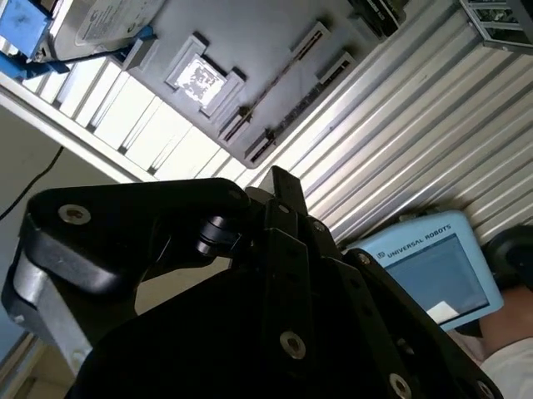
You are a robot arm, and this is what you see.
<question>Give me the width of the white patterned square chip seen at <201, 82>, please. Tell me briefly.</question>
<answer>3.7 cm, roughly.</answer>
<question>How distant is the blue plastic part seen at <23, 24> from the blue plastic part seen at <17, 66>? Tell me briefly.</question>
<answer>Around 2.3 cm, point to point.</answer>
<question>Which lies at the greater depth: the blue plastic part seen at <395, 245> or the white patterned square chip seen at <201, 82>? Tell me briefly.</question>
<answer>The blue plastic part is more distant.</answer>
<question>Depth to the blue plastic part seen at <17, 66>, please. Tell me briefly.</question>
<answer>The camera is 17.8 cm from the blue plastic part seen at <17, 66>.</answer>
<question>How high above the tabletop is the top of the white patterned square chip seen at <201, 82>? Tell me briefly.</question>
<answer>Its top is 1.8 cm up.</answer>
